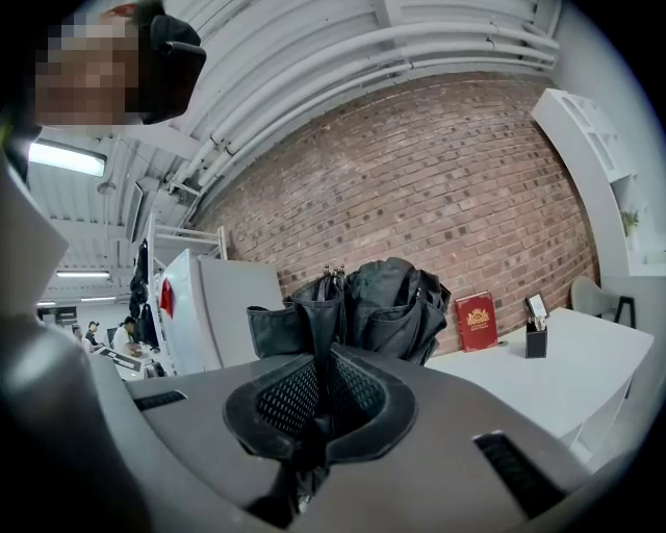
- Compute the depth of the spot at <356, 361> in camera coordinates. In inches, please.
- I'd estimate 3.3in.
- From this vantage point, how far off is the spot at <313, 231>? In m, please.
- Depth: 0.930m.
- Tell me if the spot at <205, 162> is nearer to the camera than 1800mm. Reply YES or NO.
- YES.
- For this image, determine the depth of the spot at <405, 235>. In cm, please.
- About 73.5cm from the camera.
